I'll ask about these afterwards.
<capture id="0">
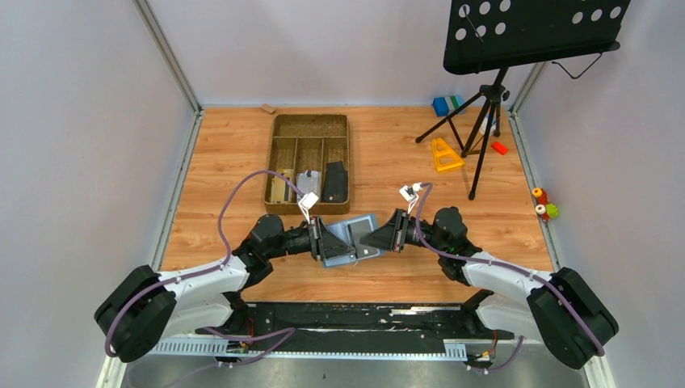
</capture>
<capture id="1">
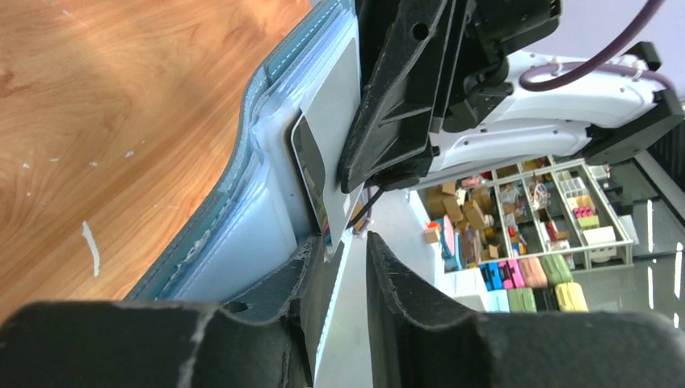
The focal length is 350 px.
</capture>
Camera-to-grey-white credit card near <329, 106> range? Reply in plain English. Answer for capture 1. Roughly 12.0 cm from the viewpoint.
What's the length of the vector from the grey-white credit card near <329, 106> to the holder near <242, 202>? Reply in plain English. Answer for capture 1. Best guess: 4.7 cm.
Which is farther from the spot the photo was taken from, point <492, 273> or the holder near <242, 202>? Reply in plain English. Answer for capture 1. The more distant is point <492, 273>.
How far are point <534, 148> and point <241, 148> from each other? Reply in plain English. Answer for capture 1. Just about 42.9 cm.
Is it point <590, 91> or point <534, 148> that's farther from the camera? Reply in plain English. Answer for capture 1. My answer is point <534, 148>.
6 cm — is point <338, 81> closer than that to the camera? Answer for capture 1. no
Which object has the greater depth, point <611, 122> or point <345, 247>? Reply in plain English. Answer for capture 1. Farther: point <345, 247>
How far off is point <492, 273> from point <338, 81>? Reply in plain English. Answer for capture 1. Around 445.9 cm, point to point.
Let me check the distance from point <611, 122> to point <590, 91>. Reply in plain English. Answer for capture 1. Best guess: 7.1 cm.
